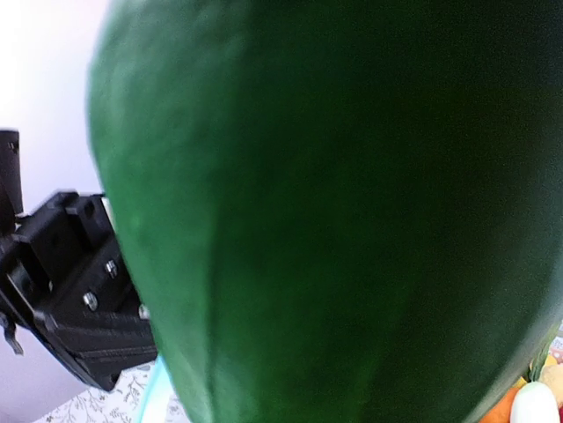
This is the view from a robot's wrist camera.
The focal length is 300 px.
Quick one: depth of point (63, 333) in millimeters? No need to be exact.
The depth is 93 millimetres.
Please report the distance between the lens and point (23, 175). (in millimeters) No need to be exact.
It's roughly 411 millimetres from the lens.
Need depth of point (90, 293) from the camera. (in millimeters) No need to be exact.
The depth is 112 millimetres.
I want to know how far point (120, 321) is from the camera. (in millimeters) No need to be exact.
I'd say 105 millimetres.
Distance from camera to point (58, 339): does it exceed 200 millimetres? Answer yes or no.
No
